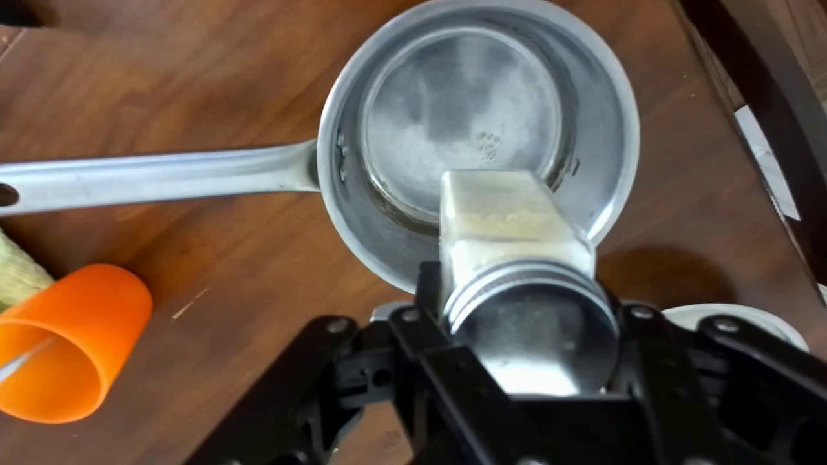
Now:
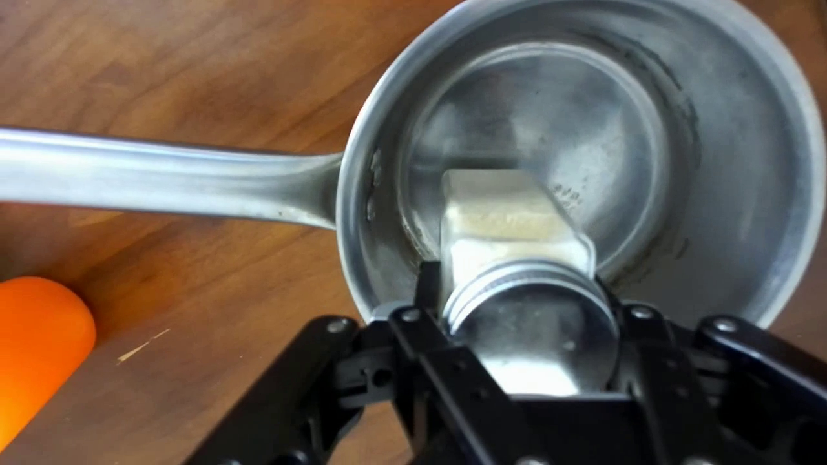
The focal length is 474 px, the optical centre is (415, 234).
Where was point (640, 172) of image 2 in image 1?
[542, 113]
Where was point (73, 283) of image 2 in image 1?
[127, 264]
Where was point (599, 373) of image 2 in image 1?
moved
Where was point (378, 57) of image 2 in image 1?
[331, 56]
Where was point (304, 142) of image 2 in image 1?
[286, 129]
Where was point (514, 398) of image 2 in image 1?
on the gripper
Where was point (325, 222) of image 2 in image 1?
[312, 187]
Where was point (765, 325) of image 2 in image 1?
[618, 212]
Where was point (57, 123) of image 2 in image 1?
[94, 142]
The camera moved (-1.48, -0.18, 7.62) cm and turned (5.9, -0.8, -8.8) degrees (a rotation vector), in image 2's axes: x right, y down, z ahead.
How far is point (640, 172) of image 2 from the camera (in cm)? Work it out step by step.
Same point in image 1: (542, 113)
Lens distortion: small
Corrected for the turn = (542, 113) rotated by (-5.9, 0.8, 8.8) degrees = (560, 184)
Disparity in x = 560 - 640 = -80 px
Pixels from centre = 560 - 415 = 145 px
Depth = (focal length × move right - pixels from centre × move ahead) / disparity = (474 × (-1.48) - 145 × 7.62) / (-80) = (-701.52 - 1104.9) / (-80) = -1806.42 / (-80) = 22.6 cm
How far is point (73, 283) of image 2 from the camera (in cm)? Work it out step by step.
Same point in image 1: (127, 264)
Lens distortion: small
Corrected for the turn = (127, 264) rotated by (-5.9, 0.8, 8.8) degrees = (129, 269)
Disparity in x = 129 - 73 = 56 px
Pixels from centre = 129 - 415 = -286 px
Depth = (focal length × move right - pixels from centre × move ahead) / disparity = (474 × (-1.48) - (-286) × 7.62) / 56 = (-701.52 - (-2179.32)) / 56 = 1477.8 / 56 = 26.4 cm
